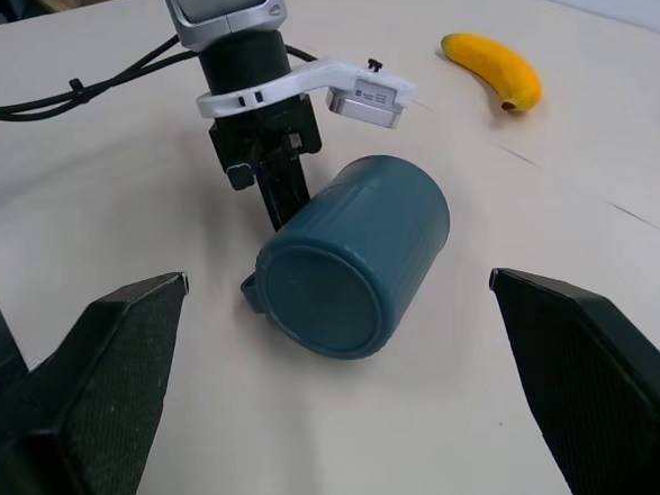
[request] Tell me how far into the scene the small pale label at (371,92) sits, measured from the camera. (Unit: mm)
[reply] 241
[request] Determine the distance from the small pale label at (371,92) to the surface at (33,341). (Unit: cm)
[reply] 24.1
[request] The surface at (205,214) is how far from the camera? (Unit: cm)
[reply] 32.4
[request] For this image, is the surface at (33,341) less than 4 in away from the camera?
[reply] no
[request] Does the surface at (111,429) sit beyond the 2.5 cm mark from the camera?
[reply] yes
